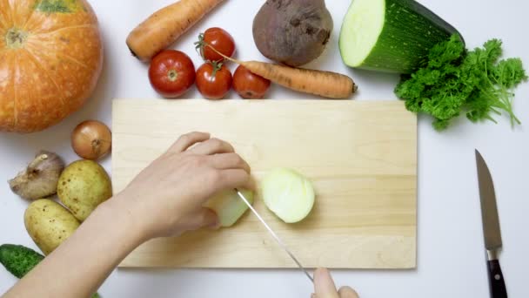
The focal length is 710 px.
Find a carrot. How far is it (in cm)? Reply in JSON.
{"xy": [301, 78], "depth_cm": 94.7}
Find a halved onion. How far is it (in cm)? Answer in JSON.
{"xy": [288, 194], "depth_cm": 91.9}
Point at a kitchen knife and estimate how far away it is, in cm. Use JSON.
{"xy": [275, 236], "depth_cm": 92.1}
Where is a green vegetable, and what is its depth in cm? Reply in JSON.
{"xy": [463, 84], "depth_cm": 92.1}
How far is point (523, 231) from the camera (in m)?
0.988
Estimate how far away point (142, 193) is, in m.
0.837
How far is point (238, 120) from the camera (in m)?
0.954
